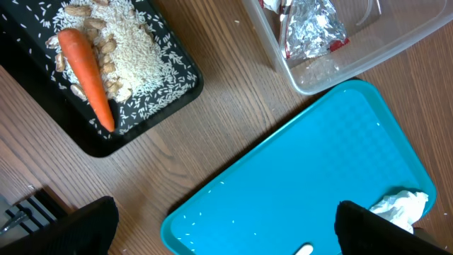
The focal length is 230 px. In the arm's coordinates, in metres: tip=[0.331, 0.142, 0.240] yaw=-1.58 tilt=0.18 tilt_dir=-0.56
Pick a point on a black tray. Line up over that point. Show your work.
Black tray: at (68, 110)
Where the gripper would land: (210, 99)
Gap right in the image ≈ -0.193 m
Gap up in the image ≈ -0.011 m
Image right, in the arm's axes = (cos(yaw), sin(yaw)) = (cos(-1.58), sin(-1.58)) = (-0.009, -1.000)
Image up, in the arm's axes = (-sin(yaw), cos(yaw)) = (1.000, -0.009)
Move = gap right * image right + gap up * image up = -0.193 * (-0.009, -1.000) + (-0.011) * (1.000, -0.009) = (-0.009, 0.193) m
New position = tip + move = (0.331, 0.142) + (-0.009, 0.193) = (0.322, 0.335) m
Length of the move = sqrt((-0.009)^2 + 0.193^2) = 0.193 m
Lined up to begin with (within 0.02 m)? 0.193 >= 0.02, so no
